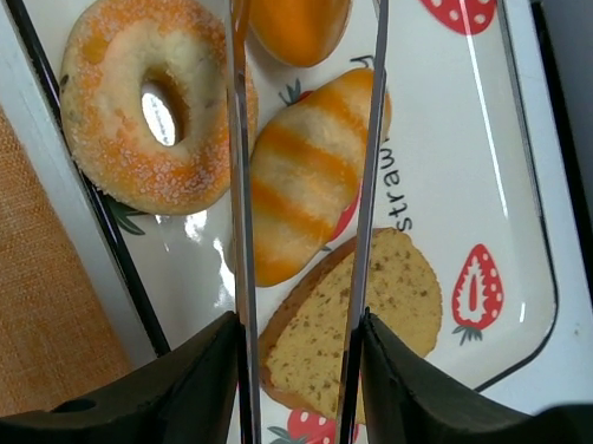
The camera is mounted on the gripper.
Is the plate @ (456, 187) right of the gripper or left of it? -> right
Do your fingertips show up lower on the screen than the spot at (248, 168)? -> Yep
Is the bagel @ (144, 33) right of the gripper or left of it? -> left
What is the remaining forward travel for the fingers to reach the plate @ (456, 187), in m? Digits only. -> 0.153
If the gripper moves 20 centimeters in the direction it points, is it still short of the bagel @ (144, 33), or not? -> Nope
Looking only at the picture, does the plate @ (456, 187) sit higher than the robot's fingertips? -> Yep
